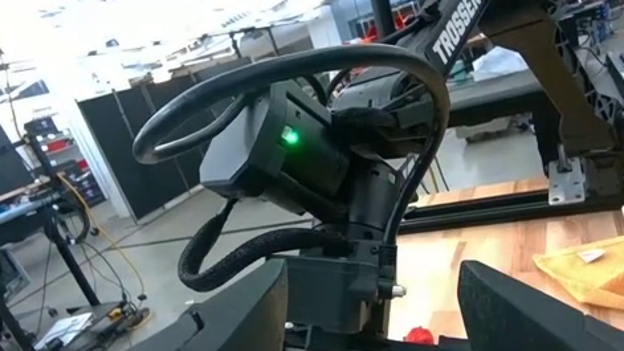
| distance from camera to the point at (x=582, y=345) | 6.0 centimetres |
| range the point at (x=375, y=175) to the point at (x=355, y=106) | 4.6 centimetres |
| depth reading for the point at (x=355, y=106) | 27.5 centimetres |
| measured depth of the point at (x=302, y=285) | 19.8 centimetres |
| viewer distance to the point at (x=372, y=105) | 26.6 centimetres |
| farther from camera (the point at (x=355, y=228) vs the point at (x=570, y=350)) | The point at (x=355, y=228) |
